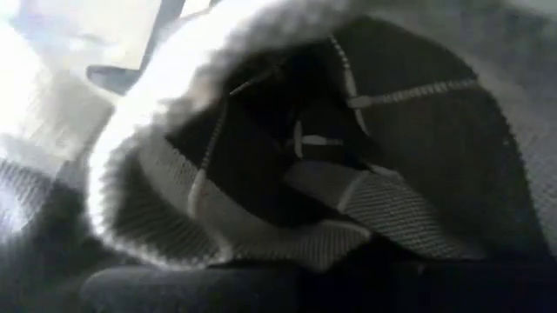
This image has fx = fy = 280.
* **the surface at (90, 295) distance from viewpoint:** 37 mm.
* **range to the surface at (191, 283):** 36 mm.
* **estimated depth of the surface at (233, 288):** 36 mm.
* **the surface at (399, 298) depth:** 42 mm.
* **the surface at (496, 276) depth estimate:** 35 mm.
